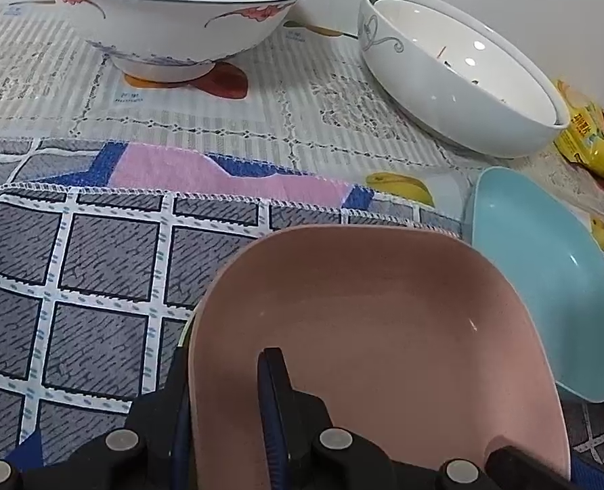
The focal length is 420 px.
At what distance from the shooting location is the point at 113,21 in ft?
0.56

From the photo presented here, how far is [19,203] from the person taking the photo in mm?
149

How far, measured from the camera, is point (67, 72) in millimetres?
225

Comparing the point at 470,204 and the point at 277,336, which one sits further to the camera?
the point at 470,204

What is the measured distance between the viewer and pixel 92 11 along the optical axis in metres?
0.17

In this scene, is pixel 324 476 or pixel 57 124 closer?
pixel 324 476

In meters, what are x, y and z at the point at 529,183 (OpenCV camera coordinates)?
(0.160, -0.043, 0.257)

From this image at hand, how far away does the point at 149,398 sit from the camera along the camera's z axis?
88mm

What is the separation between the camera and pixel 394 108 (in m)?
0.32

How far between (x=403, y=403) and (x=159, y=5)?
200mm

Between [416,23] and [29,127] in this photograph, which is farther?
[416,23]

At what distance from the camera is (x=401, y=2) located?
331 mm

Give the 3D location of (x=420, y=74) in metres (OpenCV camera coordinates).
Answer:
(0.080, -0.109, 0.247)

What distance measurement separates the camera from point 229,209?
18.3 centimetres

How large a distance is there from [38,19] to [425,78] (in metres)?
0.30

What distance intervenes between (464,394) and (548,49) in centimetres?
47.1

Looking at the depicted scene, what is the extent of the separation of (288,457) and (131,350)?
9.2 cm

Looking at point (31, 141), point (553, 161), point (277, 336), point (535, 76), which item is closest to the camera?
point (277, 336)

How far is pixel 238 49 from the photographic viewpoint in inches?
8.68

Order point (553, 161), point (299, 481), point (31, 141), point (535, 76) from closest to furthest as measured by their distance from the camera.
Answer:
point (299, 481)
point (31, 141)
point (535, 76)
point (553, 161)

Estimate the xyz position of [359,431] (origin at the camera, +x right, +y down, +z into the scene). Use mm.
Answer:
(23, 67, 140)

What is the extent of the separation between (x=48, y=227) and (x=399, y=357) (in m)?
0.15

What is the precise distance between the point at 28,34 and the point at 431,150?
31.9 cm
